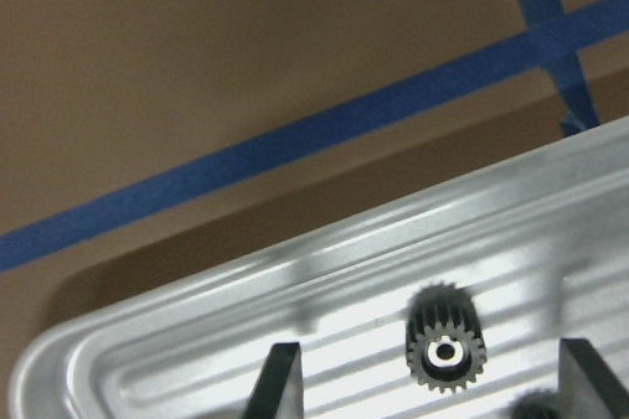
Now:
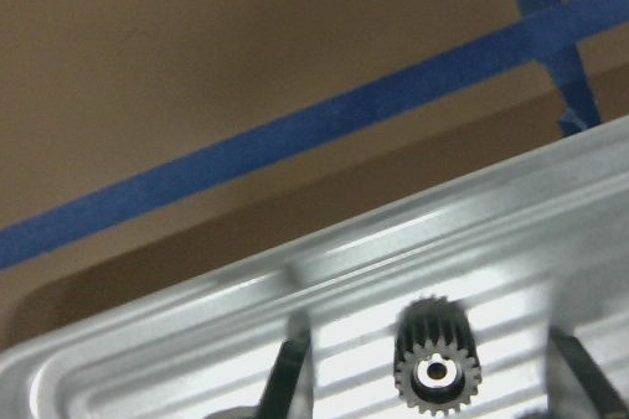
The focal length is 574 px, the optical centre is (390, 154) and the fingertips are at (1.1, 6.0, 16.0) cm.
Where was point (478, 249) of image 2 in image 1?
[484, 240]
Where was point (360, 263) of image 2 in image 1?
[373, 252]
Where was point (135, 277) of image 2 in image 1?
[165, 263]
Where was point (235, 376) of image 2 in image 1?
[258, 356]
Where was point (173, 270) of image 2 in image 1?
[199, 258]
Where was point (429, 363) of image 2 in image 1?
[439, 344]
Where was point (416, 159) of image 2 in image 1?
[427, 157]
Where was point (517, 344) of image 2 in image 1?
[520, 327]
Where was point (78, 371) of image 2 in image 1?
[112, 350]
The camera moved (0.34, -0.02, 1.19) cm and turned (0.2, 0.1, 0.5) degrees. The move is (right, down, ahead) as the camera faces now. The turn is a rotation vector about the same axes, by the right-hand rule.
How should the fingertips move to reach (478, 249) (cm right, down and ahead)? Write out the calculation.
Same point in image 1: (484, 240)
Lens distortion: small
Corrected for the turn = (484, 240) rotated by (-0.2, -0.1, -0.5) degrees = (484, 241)
Shift in y = 241 - 249 = -8 px, too small to triangulate
Depth ~ 14.3 cm
Right of the camera = (x - centre x) * depth / focal length = (478 - 390) * 14.3 / 574 = 2.2 cm
Down from the camera = (y - centre y) * depth / focal length = (249 - 154) * 14.3 / 574 = 2.4 cm
Offset = (right, down, depth) - fingertips = (2.2, 2.4, 14.3) - (1.1, 6.0, 16.0) = (1.1, -3.6, -1.7) cm
Between the fingers? no
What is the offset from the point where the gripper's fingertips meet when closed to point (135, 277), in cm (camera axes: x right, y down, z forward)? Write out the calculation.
Same point in image 1: (165, 263)
Lens distortion: small
Corrected for the turn = (165, 263) rotated by (-0.2, -0.1, -0.5) degrees = (165, 267)
Shift in x = 165 - 135 = 30 px
Pixels from centre = 165 - 390 = -225 px
Depth = (focal length * move right - pixels from centre * move ahead) / shift = (574 * 0.34 - (-225) * 1.19) / 30 = (195.16 - (-267.75)) / 30 = 462.91 / 30 = 15.4 cm
Right of the camera = (x - centre x) * depth / focal length = (135 - 390) * 15.4 / 574 = -6.8 cm
Down from the camera = (y - centre y) * depth / focal length = (277 - 154) * 15.4 / 574 = 3.3 cm
Offset = (right, down, depth) - fingertips = (-6.8, 3.3, 15.4) - (1.1, 6.0, 16.0) = (-7.9, -2.7, -0.6) cm
Between the fingers? no
